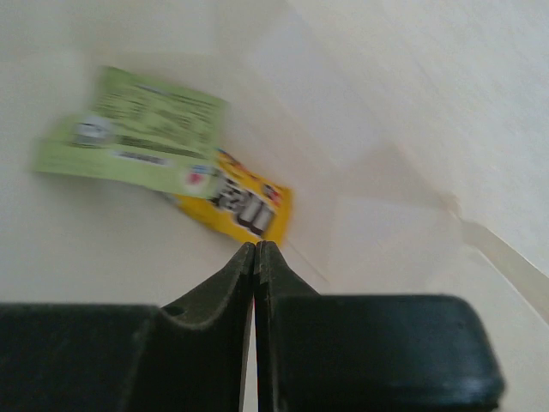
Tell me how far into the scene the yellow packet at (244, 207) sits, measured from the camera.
about 26.4 centimeters
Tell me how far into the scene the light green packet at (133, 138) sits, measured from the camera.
about 22.5 centimeters
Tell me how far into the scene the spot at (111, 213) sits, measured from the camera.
about 20.1 centimeters
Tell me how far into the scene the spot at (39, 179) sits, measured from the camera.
about 18.1 centimeters
